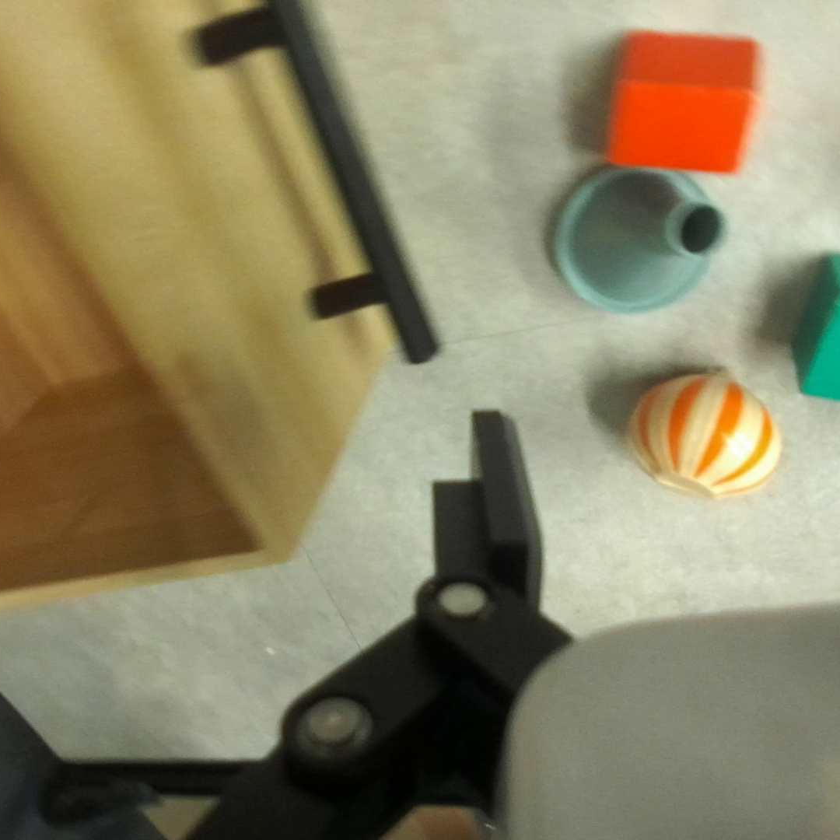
[INFO] the striped toy at x=707, y=437 camera depth: 29.0 cm
[INFO] gripper opening for the striped toy at x=707, y=437: 5.1 cm
